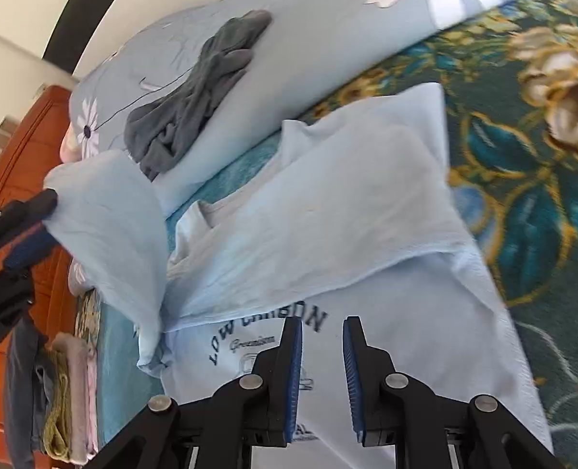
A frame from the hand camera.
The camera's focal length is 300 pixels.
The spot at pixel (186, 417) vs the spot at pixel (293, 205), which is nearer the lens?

spot at pixel (186, 417)

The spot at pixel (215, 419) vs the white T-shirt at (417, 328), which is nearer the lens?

spot at pixel (215, 419)

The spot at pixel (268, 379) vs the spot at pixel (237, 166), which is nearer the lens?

spot at pixel (268, 379)

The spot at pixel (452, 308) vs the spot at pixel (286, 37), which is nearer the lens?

spot at pixel (452, 308)

